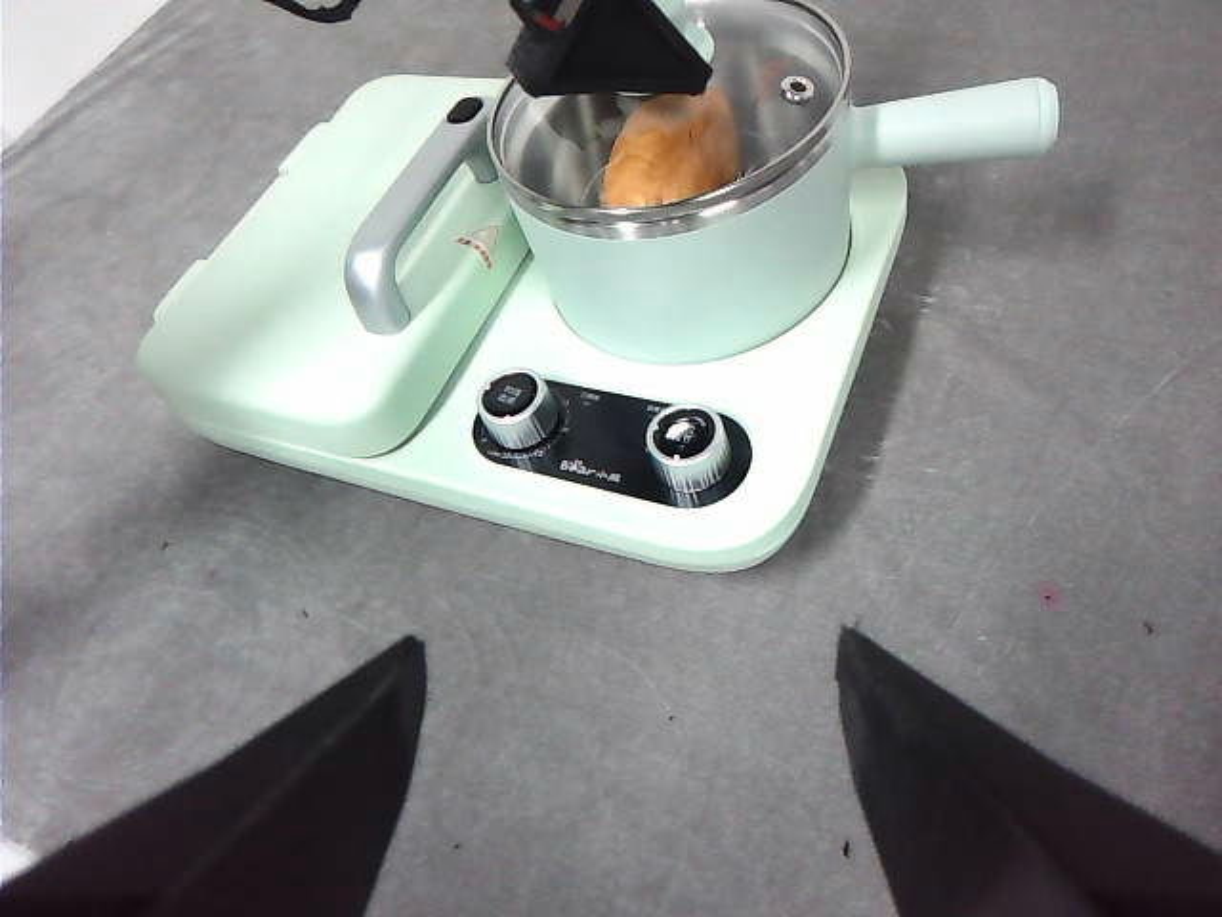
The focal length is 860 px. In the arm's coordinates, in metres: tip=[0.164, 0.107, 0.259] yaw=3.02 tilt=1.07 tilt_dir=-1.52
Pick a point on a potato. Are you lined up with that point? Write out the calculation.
Potato: at (667, 155)
Spot straight below the gripper: below the picture
Gap right in the picture ≈ -0.012 m
Gap up in the picture ≈ 0.271 m
Picture right, in the arm's axes = (cos(yaw), sin(yaw)) = (cos(3.02), sin(3.02)) = (-0.993, 0.121)
Picture up, in the arm's axes = (-sin(yaw), cos(yaw)) = (-0.121, -0.993)
Move = gap right × picture right + gap up × picture up = -0.012 × (-0.993, 0.121) + 0.271 × (-0.121, -0.993) = (-0.021, -0.271) m
Goal = tip + move = (0.164, 0.107) + (-0.021, -0.271) = (0.143, -0.164) m
Distance to move = √((-0.021)² + (-0.271)²) = 0.272 m
Lined up (within 0.02 m)? 0.272 ≥ 0.02, so no
